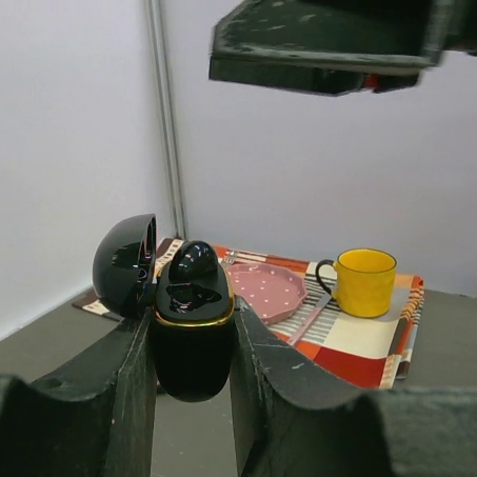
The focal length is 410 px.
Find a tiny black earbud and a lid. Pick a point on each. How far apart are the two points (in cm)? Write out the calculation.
Tiny black earbud: pixel (196, 260), depth ~ 13.4 cm
Lid: pixel (123, 267), depth ~ 11.5 cm
Difference in the image plane ~ 2.1 cm
Depth difference = 13.4 - 11.5 = 1.9 cm
Straight-line distance = sqrt(difference in the image plane**2 + depth difference**2) = sqrt(2.1**2 + 1.9**2) = 2.8 cm
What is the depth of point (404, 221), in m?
0.765
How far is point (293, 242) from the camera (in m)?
0.921
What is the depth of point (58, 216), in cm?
80.5
